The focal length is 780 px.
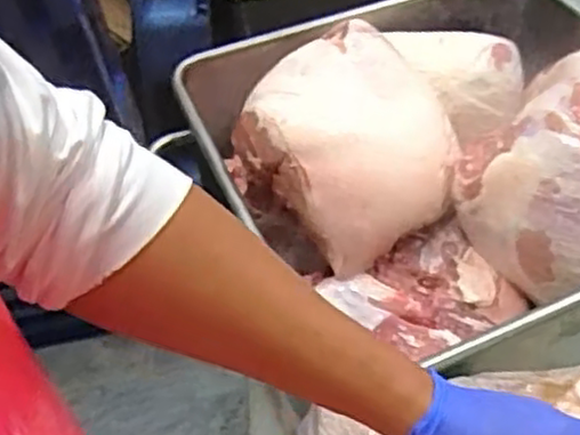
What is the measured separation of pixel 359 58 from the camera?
1.081 meters

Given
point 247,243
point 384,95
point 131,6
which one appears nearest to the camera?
point 247,243

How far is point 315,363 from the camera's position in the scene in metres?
0.431

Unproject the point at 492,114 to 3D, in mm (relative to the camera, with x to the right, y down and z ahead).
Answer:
(326, -166, 1238)

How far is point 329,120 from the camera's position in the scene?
3.375 feet

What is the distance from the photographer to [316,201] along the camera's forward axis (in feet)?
3.294

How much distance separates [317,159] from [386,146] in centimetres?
9.6

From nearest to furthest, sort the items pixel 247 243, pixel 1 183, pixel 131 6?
pixel 1 183
pixel 247 243
pixel 131 6

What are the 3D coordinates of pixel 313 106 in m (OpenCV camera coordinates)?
(0.031, -0.147, 1.033)

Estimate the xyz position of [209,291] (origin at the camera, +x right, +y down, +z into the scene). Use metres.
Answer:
(-0.042, 0.039, 0.419)

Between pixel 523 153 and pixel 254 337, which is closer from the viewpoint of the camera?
pixel 254 337

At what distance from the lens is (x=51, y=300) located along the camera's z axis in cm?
42.5

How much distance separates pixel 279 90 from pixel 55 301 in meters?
0.647

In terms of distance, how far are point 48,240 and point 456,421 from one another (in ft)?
0.777

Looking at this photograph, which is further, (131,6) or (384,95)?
(131,6)

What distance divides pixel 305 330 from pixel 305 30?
89.3 cm

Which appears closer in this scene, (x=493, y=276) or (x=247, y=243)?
(x=247, y=243)

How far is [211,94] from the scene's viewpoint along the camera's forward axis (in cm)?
126.7

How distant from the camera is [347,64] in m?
1.071

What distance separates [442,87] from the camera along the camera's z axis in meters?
1.213

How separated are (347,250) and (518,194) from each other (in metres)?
0.232

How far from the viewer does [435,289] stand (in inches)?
41.61

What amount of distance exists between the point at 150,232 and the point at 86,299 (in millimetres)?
56
